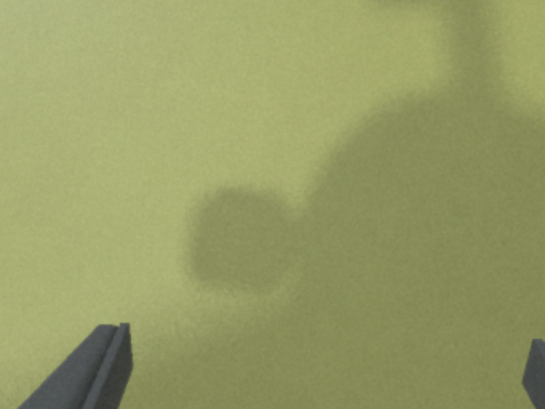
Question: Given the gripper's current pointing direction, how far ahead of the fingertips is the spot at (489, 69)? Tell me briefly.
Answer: Looks like 10.7 cm.

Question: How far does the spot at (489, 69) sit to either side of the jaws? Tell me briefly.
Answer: Should be 5.6 cm to the right.

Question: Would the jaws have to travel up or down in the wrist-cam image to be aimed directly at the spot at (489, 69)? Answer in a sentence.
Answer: Shift up, then it points at the spot at (489, 69).

